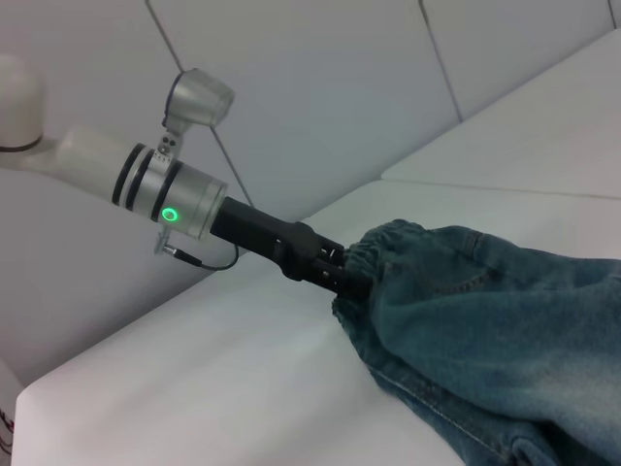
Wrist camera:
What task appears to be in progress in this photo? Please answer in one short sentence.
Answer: A robotic arm appears to be handling a denim garment on a white surface.
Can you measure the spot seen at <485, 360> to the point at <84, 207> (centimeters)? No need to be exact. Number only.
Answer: 57
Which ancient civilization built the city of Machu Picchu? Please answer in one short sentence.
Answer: Machu Picchu was built by the Inca civilization.
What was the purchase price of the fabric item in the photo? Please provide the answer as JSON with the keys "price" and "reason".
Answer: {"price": null, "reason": "The purchase price cannot be determined from the photo."}
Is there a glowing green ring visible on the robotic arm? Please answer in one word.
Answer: Yes
